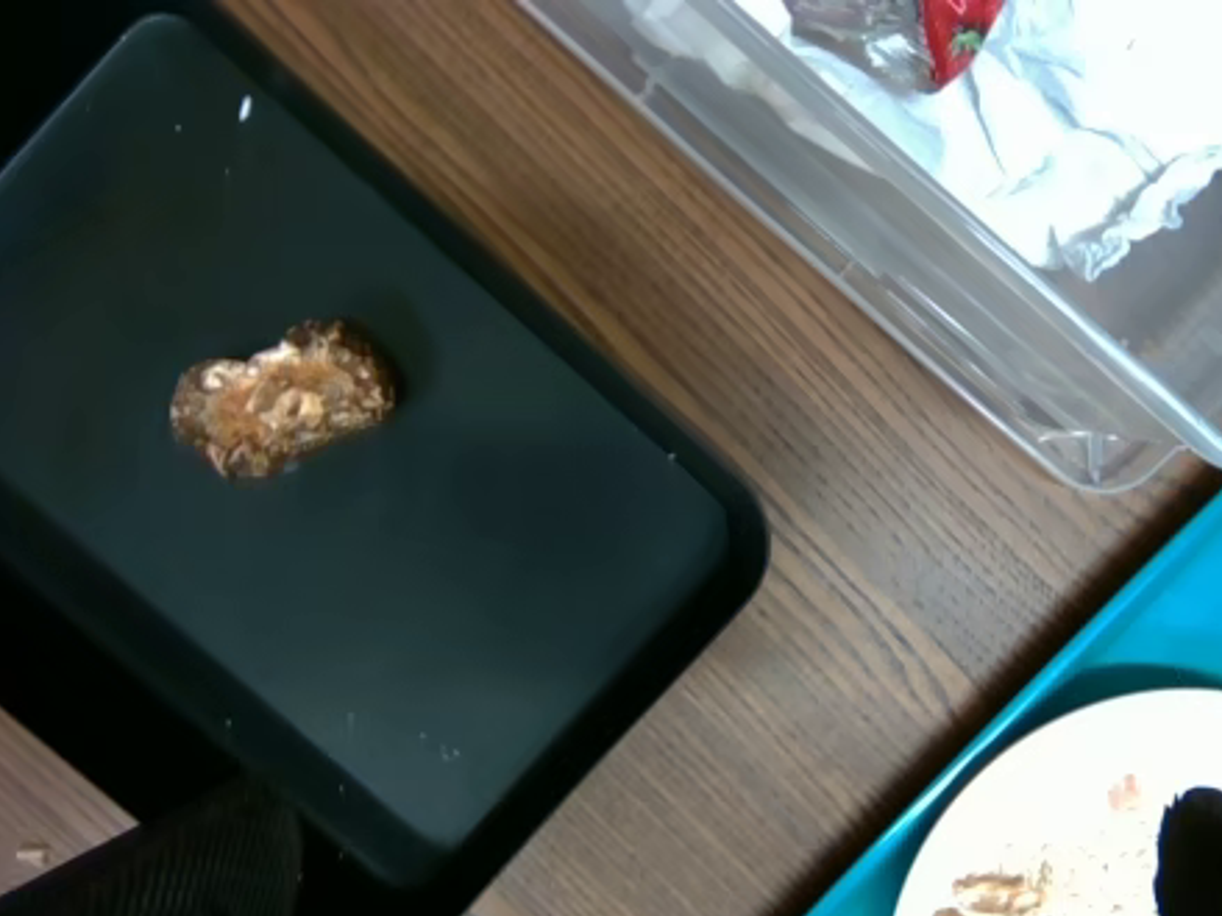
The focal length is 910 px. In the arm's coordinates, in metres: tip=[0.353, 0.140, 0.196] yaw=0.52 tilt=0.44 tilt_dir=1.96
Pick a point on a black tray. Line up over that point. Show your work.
Black tray: pixel (385, 627)
Where the gripper would land: (690, 595)
Gap right in the image ≈ -0.098 m
Gap up in the image ≈ -0.011 m
Image right, in the arm's axes = (cos(yaw), sin(yaw)) = (cos(0.52), sin(0.52)) = (0.868, 0.497)
Image up, in the arm's axes = (-sin(yaw), cos(yaw)) = (-0.497, 0.868)
Move = gap right · image right + gap up · image up = -0.098 · (0.868, 0.497) + (-0.011) · (-0.497, 0.868) = (-0.080, -0.058) m
Target = tip + move = (0.353, 0.140) + (-0.080, -0.058) = (0.273, 0.082) m
Length of the move = √((-0.080)² + (-0.058)²) = 0.099 m
Already lined up (within 0.02 m)? 0.099 ≥ 0.02, so no
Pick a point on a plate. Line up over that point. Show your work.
Plate: pixel (1048, 825)
Where the gripper would land: (690, 595)
Gap right in the image ≈ 0.119 m
Gap up in the image ≈ -0.075 m
Image right, in the arm's axes = (cos(yaw), sin(yaw)) = (cos(0.52), sin(0.52)) = (0.868, 0.497)
Image up, in the arm's axes = (-sin(yaw), cos(yaw)) = (-0.497, 0.868)
Move = gap right · image right + gap up · image up = 0.119 · (0.868, 0.497) + (-0.075) · (-0.497, 0.868) = (0.141, -0.006) m
Target = tip + move = (0.353, 0.140) + (0.141, -0.006) = (0.494, 0.134) m
Length of the move = √(0.141² + (-0.006)²) = 0.141 m
Already lined up (within 0.02 m)? 0.141 ≥ 0.02, so no
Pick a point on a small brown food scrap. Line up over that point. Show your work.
Small brown food scrap: pixel (274, 405)
Where the gripper would land: (690, 595)
Gap right in the image ≈ -0.124 m
Gap up in the image ≈ 0.059 m
Image right, in the arm's axes = (cos(yaw), sin(yaw)) = (cos(0.52), sin(0.52)) = (0.868, 0.497)
Image up, in the arm's axes = (-sin(yaw), cos(yaw)) = (-0.497, 0.868)
Move = gap right · image right + gap up · image up = -0.124 · (0.868, 0.497) + 0.059 · (-0.497, 0.868) = (-0.137, -0.010) m
Target = tip + move = (0.353, 0.140) + (-0.137, -0.010) = (0.216, 0.130) m
Length of the move = √((-0.137)² + (-0.010)²) = 0.137 m
Already lined up (within 0.02 m)? 0.137 ≥ 0.02, so no
